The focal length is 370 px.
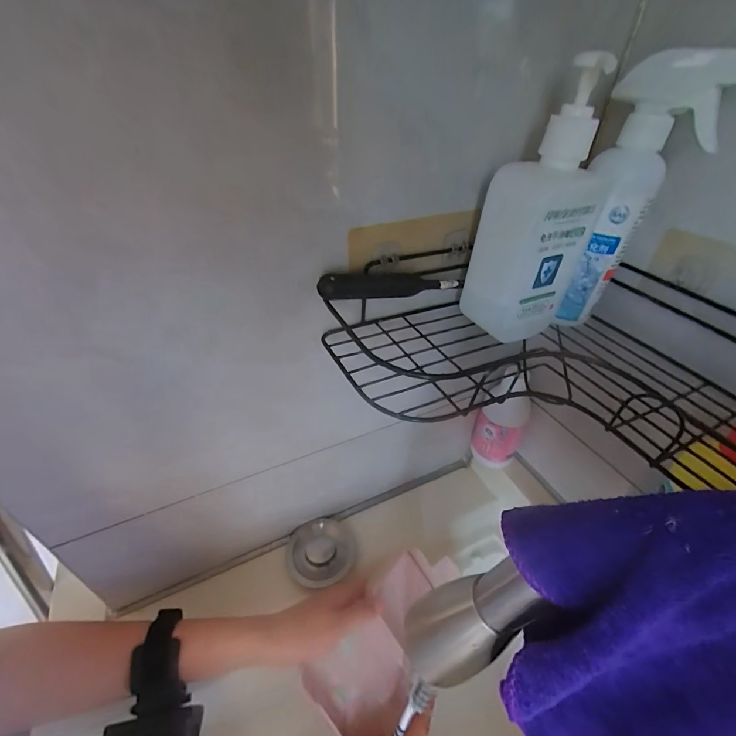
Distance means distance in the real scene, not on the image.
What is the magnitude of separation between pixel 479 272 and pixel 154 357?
270 mm

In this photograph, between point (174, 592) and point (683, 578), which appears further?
point (174, 592)

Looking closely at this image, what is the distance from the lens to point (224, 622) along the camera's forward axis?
1.122ft

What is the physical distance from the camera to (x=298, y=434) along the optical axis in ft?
1.251

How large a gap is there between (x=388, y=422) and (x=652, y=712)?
12.52 inches

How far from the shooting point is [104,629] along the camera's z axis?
32.4 centimetres

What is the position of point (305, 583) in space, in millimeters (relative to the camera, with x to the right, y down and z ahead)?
(-74, 257, 436)

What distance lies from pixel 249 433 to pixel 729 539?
1.070 ft

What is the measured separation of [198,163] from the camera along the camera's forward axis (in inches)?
7.75

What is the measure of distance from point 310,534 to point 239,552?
0.287 feet

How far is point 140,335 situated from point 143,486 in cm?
15.7

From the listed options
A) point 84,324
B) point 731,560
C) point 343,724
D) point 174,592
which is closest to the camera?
point 731,560

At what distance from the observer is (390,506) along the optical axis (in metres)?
0.530

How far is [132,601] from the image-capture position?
415mm

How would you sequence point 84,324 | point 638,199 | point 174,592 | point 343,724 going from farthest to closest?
point 174,592 > point 343,724 > point 638,199 > point 84,324

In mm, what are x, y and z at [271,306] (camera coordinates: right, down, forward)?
(-74, -47, 281)

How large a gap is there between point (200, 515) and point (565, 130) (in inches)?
18.38

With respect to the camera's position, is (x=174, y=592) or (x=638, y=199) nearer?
(x=638, y=199)

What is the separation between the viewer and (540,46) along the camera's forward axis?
311mm

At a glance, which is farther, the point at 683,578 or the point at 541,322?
the point at 541,322

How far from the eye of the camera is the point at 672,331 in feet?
1.063

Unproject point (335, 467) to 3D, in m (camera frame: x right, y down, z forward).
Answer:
(-0.040, 0.122, 0.448)

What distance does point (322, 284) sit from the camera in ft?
0.903
